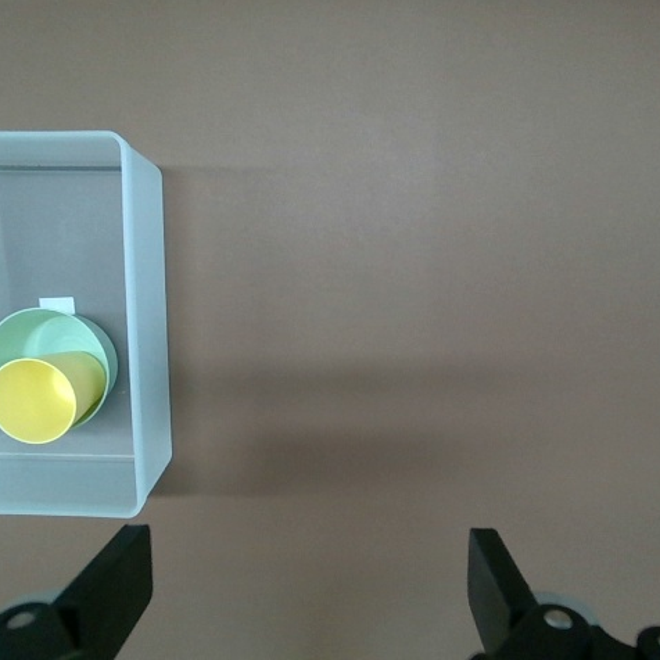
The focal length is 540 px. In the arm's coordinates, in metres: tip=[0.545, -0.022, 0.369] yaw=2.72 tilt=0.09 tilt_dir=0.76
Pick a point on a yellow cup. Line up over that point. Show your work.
Yellow cup: at (39, 395)
Where the gripper would land: (348, 332)
Gap right in the picture ≈ -0.269 m
Gap up in the picture ≈ -0.037 m
Picture right, in the arm's axes = (cos(yaw), sin(yaw)) = (cos(2.72), sin(2.72)) = (-0.912, 0.409)
Picture up, in the arm's axes = (-sin(yaw), cos(yaw)) = (-0.409, -0.912)
Move = gap right * picture right + gap up * picture up = -0.269 * (-0.912, 0.409) + (-0.037) * (-0.409, -0.912) = (0.260, -0.076) m
New position = tip + move = (0.545, -0.022) + (0.260, -0.076) = (0.805, -0.098) m
Length of the move = sqrt(0.260^2 + (-0.076)^2) = 0.271 m
Already lined up (within 0.02 m)? 0.271 >= 0.02, so no
